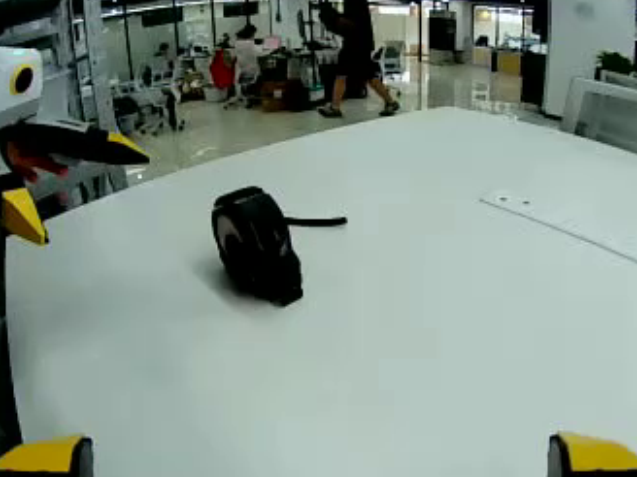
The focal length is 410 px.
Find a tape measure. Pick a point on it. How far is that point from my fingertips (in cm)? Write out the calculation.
Where the fingertips would meet: at (337, 436), depth ≈ 12.5 cm
Tape measure: at (259, 243), depth ≈ 33.5 cm
Forward = object depth − fingertip depth = 33.5 − 12.5 = 21.0 cm
Right of the fingertips ≈ -5.8 cm
Down from the fingertips ≈ -6.6 cm
Straight-line distance = √(forward² + right² + down²) = √(21.0² + (-5.8)² + (-6.6)²) = 22.8 cm
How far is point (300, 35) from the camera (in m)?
5.50
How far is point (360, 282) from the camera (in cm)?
37.5
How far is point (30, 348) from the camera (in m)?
0.30
